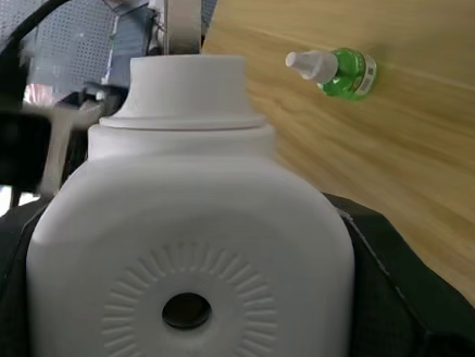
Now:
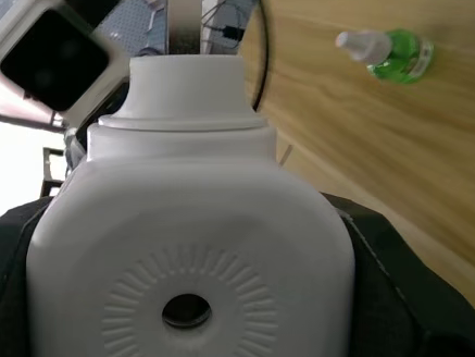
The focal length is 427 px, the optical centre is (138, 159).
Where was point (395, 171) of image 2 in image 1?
[345, 185]
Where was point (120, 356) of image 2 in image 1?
moved
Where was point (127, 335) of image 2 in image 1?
moved
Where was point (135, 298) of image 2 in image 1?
moved
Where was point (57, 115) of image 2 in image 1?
moved
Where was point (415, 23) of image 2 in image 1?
[361, 41]
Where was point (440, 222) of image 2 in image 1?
hidden
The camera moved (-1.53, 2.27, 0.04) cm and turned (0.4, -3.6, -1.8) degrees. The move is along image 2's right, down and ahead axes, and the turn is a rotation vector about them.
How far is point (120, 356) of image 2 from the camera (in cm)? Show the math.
Match in image 1: it moved, so can't triangulate
Estimated depth ~ 7.3 cm
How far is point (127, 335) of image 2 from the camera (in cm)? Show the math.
Match in image 1: it moved, so can't triangulate
Estimated depth ~ 7.2 cm
